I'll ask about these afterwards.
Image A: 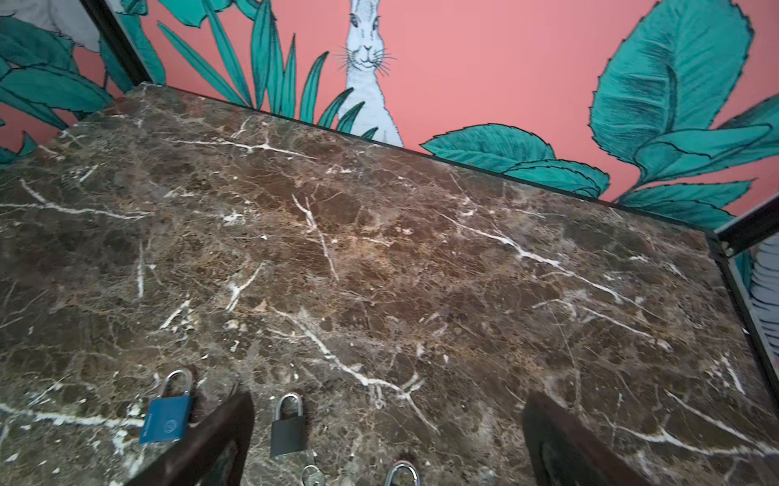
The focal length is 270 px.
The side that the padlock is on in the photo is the left.
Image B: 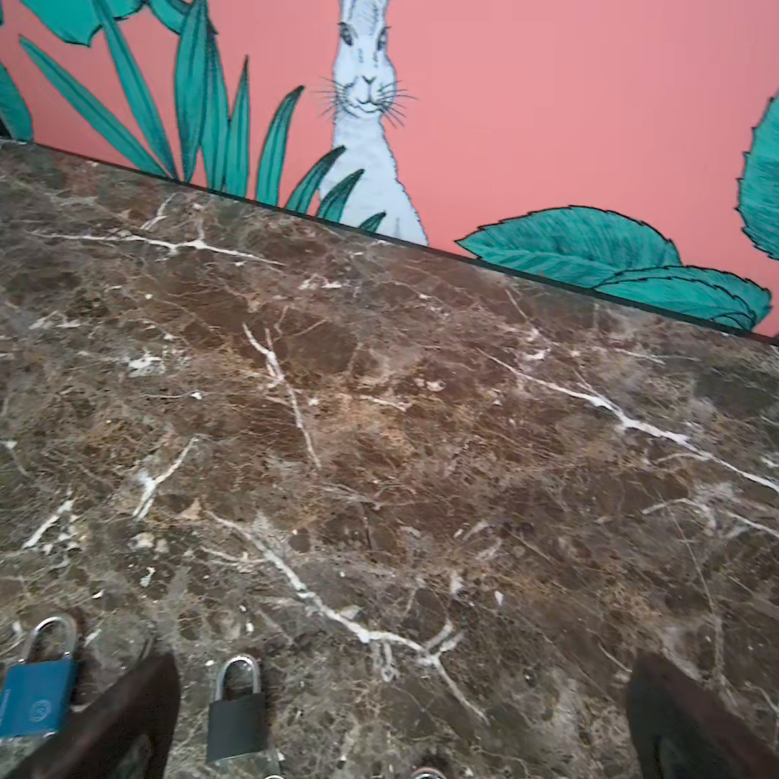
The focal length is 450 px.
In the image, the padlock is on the left.
